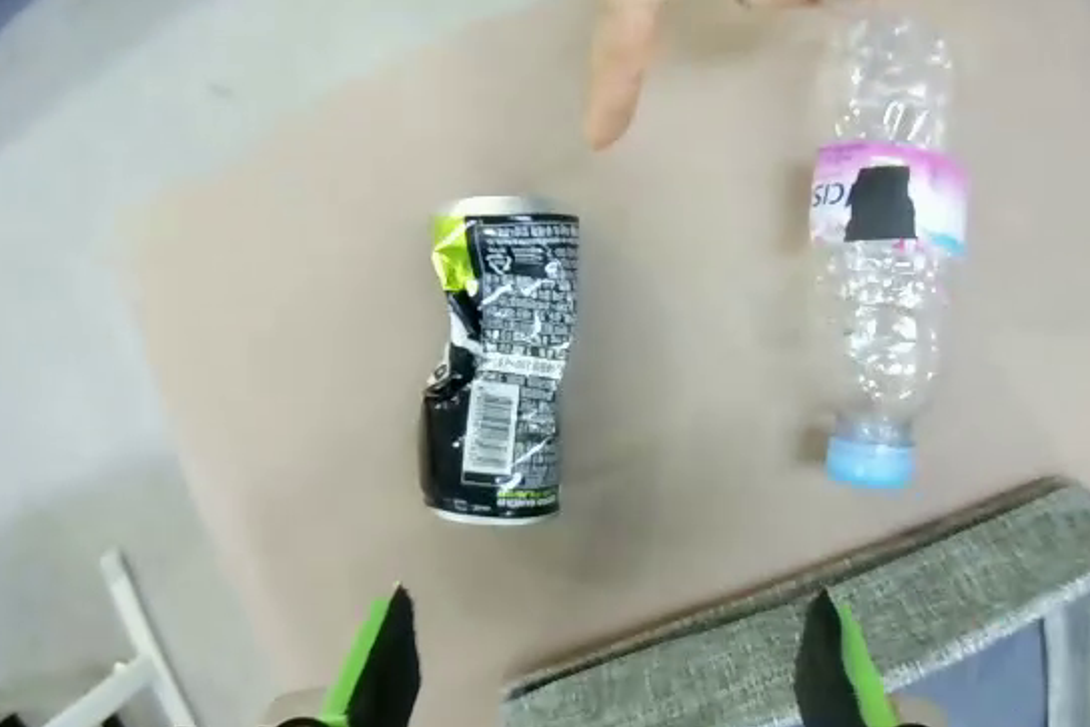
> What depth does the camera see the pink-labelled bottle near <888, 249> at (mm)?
214 mm.
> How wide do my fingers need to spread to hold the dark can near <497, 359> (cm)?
4.0 cm.
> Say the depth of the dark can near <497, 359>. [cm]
23.8 cm.
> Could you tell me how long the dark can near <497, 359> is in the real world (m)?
0.108 m.
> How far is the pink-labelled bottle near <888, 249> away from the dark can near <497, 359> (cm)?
13.3 cm.
